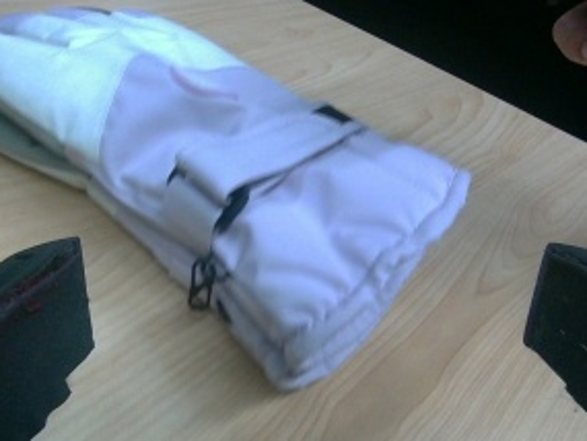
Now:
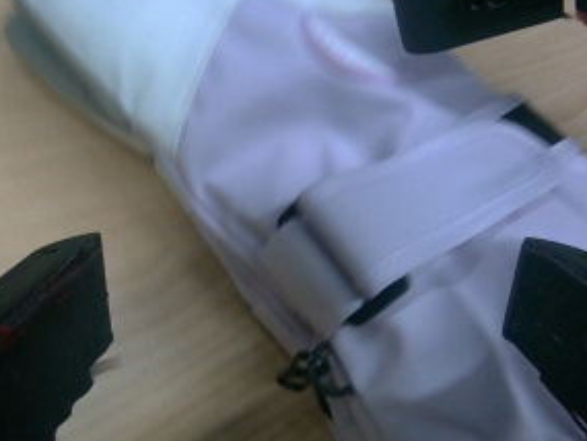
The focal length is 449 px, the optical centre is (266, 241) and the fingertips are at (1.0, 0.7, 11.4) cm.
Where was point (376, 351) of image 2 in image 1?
[238, 243]
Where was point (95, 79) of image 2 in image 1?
[37, 124]
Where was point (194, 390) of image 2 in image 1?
[132, 337]
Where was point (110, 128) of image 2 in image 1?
[49, 171]
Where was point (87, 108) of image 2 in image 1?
[30, 159]
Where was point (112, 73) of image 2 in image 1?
[49, 117]
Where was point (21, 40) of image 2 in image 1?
out of view
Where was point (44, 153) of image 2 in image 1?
out of view
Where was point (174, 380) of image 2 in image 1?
[116, 332]
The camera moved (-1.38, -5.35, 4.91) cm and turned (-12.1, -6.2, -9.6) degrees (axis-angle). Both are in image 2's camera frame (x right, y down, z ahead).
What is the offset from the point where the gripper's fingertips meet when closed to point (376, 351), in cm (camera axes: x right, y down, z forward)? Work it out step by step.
Match in image 1: (238, 243)
Lens distortion: small
Without the rotation = (238, 243) rotated by (12.1, 6.2, 9.6) degrees = (295, 147)
Shift in y = 147 - 351 = -204 px
Pixels from centre = 147 - 241 = -94 px
Depth = (focal length * move down - pixels from centre * move ahead) / shift = (449 * (-5.35) - (-94) * 4.91) / (-204) = (-2402.15 - (-461.54)) / (-204) = -1940.61 / (-204) = 9.5 cm
Right of the camera = (x - centre x) * depth / focal length = (376 - 266) * 9.5 / 449 = 2.3 cm
Down from the camera = (y - centre y) * depth / focal length = (351 - 241) * 9.5 / 449 = 2.3 cm
Offset = (right, down, depth) - fingertips = (2.3, 2.3, 9.5) - (1.0, 0.7, 11.4) = (1.3, 1.6, -1.9) cm
If I closed now, would that point be between the fingertips? yes
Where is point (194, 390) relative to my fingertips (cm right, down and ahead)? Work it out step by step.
Match in image 1: (132, 337)
Lens distortion: small
Without the rotation = (132, 337) rotated by (12.1, 6.2, 9.6) degrees = (180, 221)
Shift in y = 221 - 390 = -169 px
Pixels from centre = 221 - 241 = -20 px
Depth = (focal length * move down - pixels from centre * move ahead) / shift = (449 * (-5.35) - (-20) * 4.91) / (-169) = (-2402.15 - (-98.2)) / (-169) = -2303.95 / (-169) = 13.6 cm
Right of the camera = (x - centre x) * depth / focal length = (194 - 266) * 13.6 / 449 = -2.2 cm
Down from the camera = (y - centre y) * depth / focal length = (390 - 241) * 13.6 / 449 = 4.5 cm
Offset = (right, down, depth) - fingertips = (-2.2, 4.5, 13.6) - (1.0, 0.7, 11.4) = (-3.2, 3.8, 2.2) cm
If I closed now, would that point be between the fingertips? no
